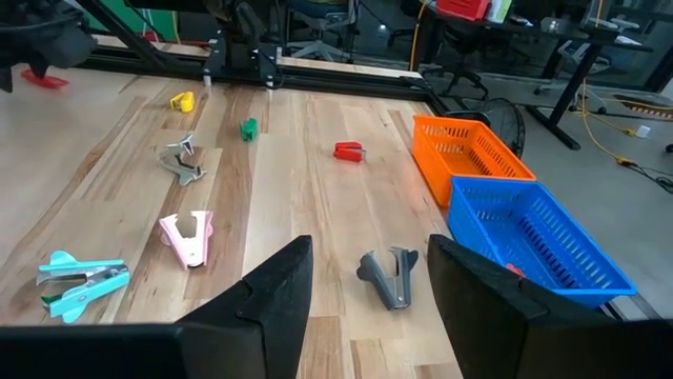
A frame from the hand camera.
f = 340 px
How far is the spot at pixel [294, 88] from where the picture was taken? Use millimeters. 644 mm
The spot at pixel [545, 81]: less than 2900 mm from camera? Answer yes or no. no
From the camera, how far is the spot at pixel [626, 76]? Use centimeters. 419.8 cm
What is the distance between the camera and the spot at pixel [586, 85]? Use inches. 151.4 in
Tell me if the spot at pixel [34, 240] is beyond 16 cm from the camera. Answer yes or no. yes
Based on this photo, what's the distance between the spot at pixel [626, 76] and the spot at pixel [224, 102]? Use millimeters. 5351 mm
